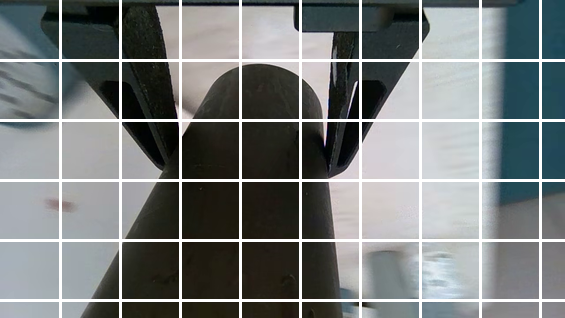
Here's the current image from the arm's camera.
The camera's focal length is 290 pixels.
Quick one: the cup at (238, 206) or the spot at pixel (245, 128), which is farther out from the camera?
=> The spot at pixel (245, 128).
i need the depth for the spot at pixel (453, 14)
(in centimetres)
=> 21.8 cm.
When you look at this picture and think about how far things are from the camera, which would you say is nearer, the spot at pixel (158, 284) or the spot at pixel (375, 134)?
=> The spot at pixel (158, 284).
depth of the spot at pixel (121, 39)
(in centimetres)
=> 7.2 cm.
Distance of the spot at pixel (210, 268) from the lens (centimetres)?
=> 6.2 cm.
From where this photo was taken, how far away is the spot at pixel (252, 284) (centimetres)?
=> 6.2 cm.
